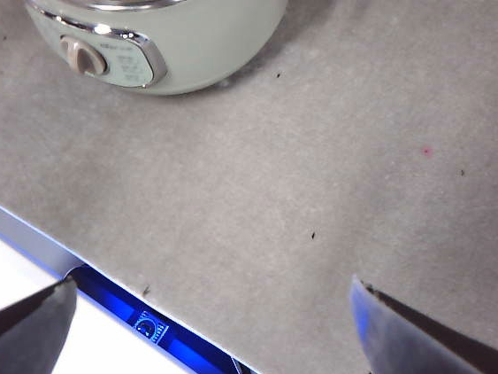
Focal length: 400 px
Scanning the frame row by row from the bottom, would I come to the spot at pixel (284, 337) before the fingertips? yes
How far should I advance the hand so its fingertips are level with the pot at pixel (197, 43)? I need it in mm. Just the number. 232
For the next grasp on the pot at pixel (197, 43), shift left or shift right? left
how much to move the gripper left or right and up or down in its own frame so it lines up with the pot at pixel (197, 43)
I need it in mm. left: 19; up: 81
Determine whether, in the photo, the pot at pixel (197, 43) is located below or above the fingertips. above
